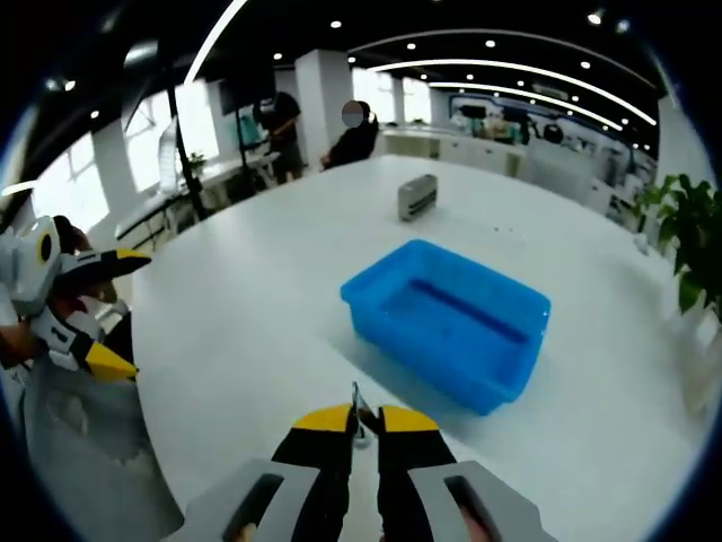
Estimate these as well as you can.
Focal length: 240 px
What's the distance to the bin @ [446, 322] from the camera position, in centimetres?
23.9 centimeters
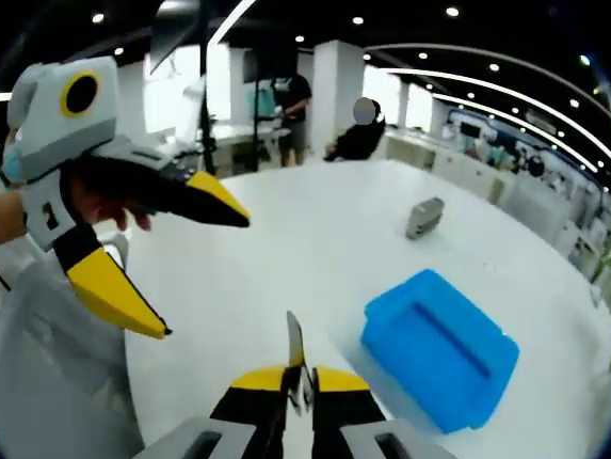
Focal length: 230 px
What's the distance to pixel [399, 151] from the camera position, in centimetres?
302.9 centimeters
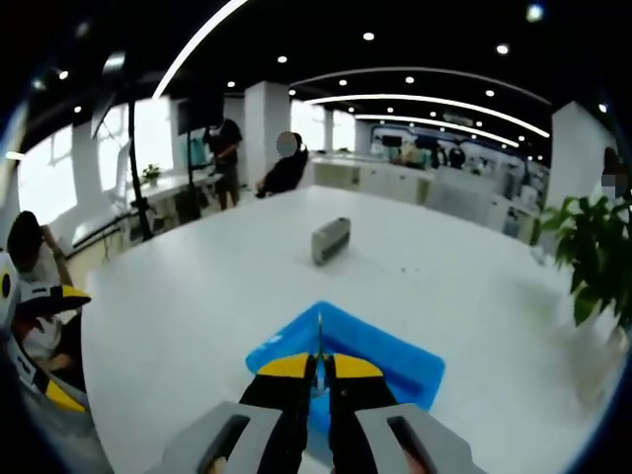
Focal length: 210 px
What's the distance to pixel [484, 322] from the camera position, in centimetres?
26.3 centimeters
